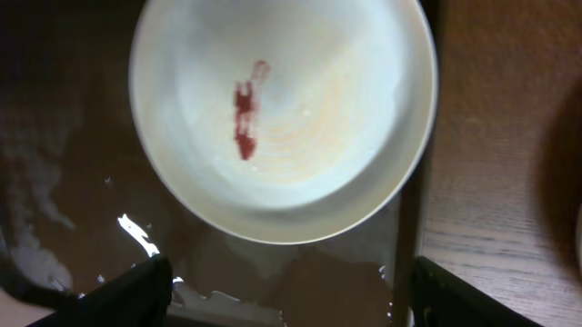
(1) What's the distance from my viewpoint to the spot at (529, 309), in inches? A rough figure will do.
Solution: 7
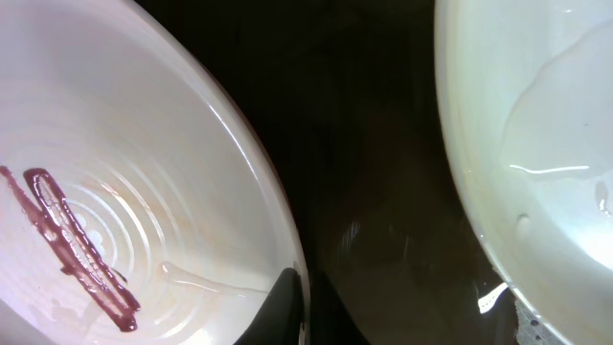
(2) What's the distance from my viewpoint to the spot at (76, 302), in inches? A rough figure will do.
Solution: 5
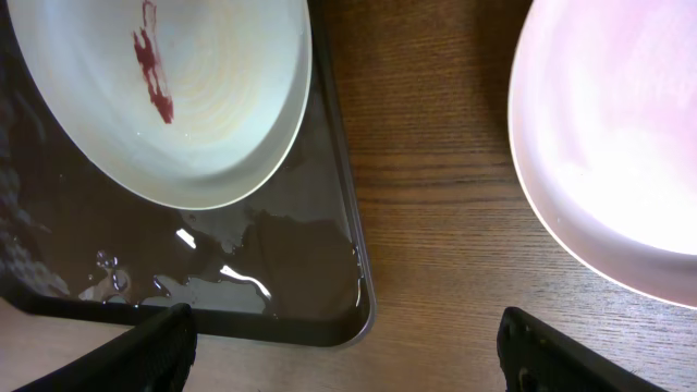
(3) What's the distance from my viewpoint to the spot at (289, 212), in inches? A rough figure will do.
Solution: 9
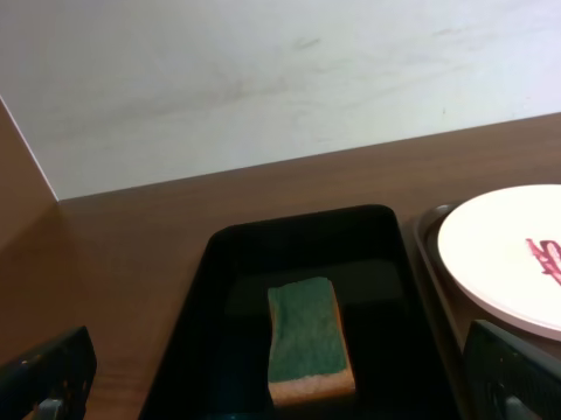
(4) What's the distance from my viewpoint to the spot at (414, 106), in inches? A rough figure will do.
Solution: 22
